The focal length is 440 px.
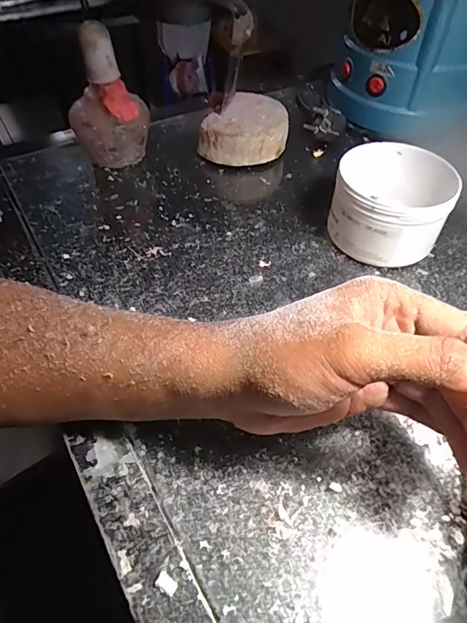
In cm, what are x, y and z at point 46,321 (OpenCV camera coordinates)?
(-10.0, 0.5, 23.5)

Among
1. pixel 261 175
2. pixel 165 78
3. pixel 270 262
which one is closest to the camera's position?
pixel 270 262

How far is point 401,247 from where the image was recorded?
34.3 cm

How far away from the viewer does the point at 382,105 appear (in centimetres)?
47.8

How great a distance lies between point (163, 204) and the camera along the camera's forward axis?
411 mm

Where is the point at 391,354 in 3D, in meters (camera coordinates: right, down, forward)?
(0.062, 0.017, 0.174)

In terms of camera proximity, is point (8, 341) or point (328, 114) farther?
point (328, 114)

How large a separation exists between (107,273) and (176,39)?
0.669 meters

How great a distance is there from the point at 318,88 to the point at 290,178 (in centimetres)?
22.5

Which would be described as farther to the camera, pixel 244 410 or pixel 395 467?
pixel 395 467

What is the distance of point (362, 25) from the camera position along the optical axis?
0.455 m

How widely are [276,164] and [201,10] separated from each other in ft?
0.584

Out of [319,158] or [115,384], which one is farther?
[319,158]

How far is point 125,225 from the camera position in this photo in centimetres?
39.0

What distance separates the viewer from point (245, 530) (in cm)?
23.1

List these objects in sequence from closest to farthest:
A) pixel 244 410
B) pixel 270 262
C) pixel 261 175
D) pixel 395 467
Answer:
1. pixel 244 410
2. pixel 395 467
3. pixel 270 262
4. pixel 261 175

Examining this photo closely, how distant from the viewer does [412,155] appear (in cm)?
38.0

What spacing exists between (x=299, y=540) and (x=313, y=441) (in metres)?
0.055

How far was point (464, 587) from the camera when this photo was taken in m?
0.217

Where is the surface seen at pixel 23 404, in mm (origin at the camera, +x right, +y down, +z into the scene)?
(-114, 51, 239)

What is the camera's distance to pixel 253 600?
0.210m

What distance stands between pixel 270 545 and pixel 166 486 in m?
0.063

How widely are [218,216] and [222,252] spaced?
0.050m
